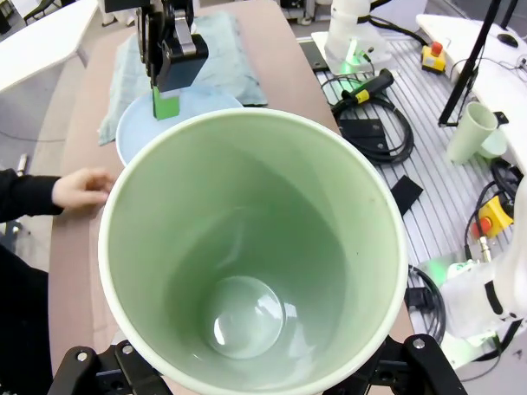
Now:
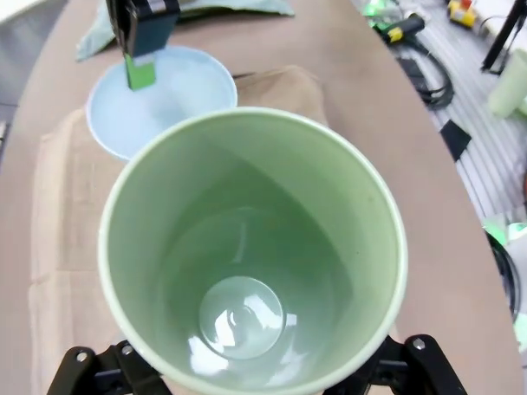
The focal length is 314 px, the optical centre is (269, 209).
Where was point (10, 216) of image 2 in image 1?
[65, 271]
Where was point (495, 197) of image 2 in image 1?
[442, 241]
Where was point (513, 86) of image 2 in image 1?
[466, 138]
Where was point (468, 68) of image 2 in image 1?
[432, 118]
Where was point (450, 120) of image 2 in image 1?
[404, 176]
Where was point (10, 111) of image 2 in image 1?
[30, 145]
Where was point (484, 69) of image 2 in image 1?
[439, 124]
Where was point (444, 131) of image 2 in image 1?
[396, 187]
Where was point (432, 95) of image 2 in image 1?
[391, 154]
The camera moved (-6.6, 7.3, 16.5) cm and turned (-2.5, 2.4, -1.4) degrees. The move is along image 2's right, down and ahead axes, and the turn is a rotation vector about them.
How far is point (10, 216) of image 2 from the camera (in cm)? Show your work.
Same point in image 1: (65, 271)
Lens distortion: too large to triangulate
Depth by eye ≈ 29.6 cm
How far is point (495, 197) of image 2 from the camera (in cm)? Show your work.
Same point in image 1: (442, 241)
Lens distortion: too large to triangulate
Depth by eye ≈ 47.9 cm
